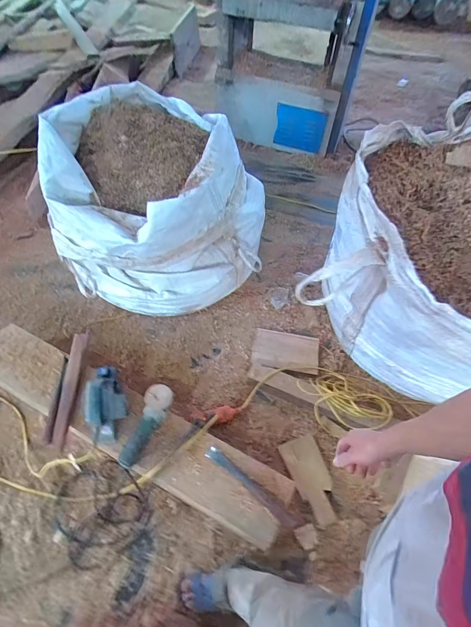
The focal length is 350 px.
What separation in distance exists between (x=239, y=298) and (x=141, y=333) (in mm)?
540

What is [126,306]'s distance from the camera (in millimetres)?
1722

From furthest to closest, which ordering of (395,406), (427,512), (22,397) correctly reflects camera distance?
(395,406), (22,397), (427,512)

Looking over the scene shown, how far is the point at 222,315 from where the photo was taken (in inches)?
70.55

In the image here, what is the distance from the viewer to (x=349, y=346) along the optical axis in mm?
1602

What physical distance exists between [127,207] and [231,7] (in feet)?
4.202

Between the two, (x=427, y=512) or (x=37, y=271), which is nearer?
(x=427, y=512)

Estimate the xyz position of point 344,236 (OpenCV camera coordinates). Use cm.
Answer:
(39.2, -27.8, 125.8)

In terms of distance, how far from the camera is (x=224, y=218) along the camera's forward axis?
1.620 metres

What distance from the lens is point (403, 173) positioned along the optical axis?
4.018 feet

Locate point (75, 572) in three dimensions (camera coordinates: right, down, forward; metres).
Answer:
(-0.520, 0.843, 1.135)

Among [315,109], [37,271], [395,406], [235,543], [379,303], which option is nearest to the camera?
[379,303]

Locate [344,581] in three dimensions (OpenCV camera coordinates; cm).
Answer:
(36.2, 89.1, 115.8)

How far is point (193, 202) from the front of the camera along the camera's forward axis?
140.8 centimetres

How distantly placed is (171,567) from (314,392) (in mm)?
794

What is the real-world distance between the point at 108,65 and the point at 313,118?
138.6 centimetres

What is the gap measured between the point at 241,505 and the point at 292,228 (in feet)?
5.406

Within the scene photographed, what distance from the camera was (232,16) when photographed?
193.3cm

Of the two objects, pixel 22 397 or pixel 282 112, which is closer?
pixel 22 397

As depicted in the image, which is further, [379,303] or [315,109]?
[315,109]

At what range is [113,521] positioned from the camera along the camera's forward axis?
1224mm

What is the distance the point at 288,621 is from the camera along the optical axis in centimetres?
65.0

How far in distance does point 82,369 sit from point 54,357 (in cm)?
14.3
